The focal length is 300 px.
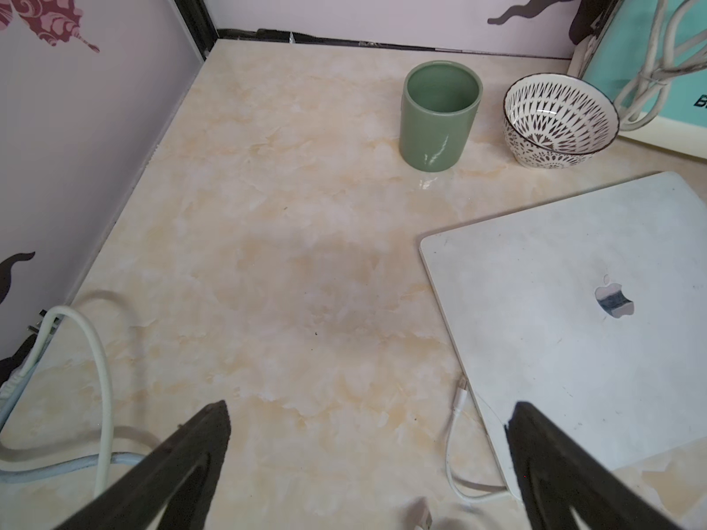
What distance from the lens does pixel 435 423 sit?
0.246 meters

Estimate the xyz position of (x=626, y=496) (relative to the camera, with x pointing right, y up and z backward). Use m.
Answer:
(0.056, -0.044, -0.060)

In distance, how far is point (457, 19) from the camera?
1.407ft

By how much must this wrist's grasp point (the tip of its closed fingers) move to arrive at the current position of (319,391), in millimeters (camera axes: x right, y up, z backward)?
(-32, -55, -165)

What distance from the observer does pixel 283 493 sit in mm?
237

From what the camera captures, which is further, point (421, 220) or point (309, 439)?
point (421, 220)

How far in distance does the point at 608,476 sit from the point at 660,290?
30.0 centimetres

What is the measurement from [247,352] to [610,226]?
1.233 ft

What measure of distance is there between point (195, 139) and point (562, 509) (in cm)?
46.4

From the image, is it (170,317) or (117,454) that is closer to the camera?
(117,454)

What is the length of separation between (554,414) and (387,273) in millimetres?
174

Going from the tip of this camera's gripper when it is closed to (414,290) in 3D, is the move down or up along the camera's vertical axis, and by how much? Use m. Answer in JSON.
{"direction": "up", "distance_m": 0.024}

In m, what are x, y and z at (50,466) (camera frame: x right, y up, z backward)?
(-0.242, -0.151, -0.250)

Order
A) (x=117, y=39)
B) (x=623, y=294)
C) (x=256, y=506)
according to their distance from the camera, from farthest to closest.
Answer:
(x=117, y=39) → (x=623, y=294) → (x=256, y=506)

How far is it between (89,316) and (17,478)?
12.4cm

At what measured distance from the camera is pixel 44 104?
309 millimetres

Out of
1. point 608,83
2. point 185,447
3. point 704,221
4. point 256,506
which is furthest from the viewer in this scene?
point 608,83

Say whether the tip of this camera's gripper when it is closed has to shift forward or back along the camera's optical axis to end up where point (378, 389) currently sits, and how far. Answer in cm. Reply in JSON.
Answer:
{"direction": "forward", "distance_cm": 16.2}

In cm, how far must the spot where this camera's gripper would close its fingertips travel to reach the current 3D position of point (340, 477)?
17.8

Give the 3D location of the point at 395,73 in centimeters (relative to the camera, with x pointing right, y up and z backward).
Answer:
(6.2, 26.0, -42.1)

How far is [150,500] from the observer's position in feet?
0.219

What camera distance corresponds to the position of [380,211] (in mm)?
328

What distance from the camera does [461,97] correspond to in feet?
1.040

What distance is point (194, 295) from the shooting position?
30.6 cm

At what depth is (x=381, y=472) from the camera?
23.6 cm

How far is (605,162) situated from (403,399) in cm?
34.2

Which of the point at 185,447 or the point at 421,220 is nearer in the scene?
the point at 185,447
